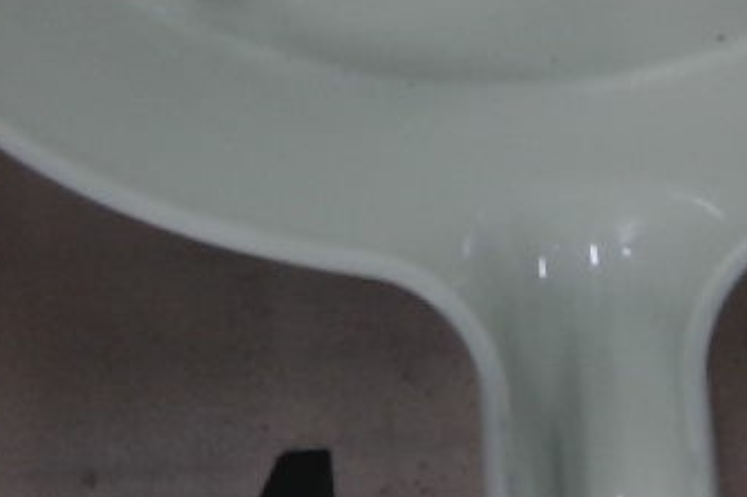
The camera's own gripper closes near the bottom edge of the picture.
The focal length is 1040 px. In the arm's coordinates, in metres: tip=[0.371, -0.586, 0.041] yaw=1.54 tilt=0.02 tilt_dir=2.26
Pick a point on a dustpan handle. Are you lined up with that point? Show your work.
Dustpan handle: at (607, 475)
Spot straight below the gripper: (586, 491)
Offset right in the picture ≈ 0.000 m
Offset up in the picture ≈ 0.018 m
Picture right, in the arm's axes = (cos(yaw), sin(yaw)) = (cos(1.54), sin(1.54)) = (0.031, 1.000)
Picture up, in the arm's axes = (-sin(yaw), cos(yaw)) = (-1.000, 0.031)
Move = offset right × picture right + offset up × picture up = 0.000 × (0.031, 1.000) + 0.018 × (-1.000, 0.031) = (-0.018, 0.001) m
Goal = tip + move = (0.371, -0.586) + (-0.018, 0.001) = (0.353, -0.585) m
Distance to move = √((-0.018)² + 0.001²) = 0.018 m
Lined up (within 0.02 m)? 0.018 < 0.02, so yes
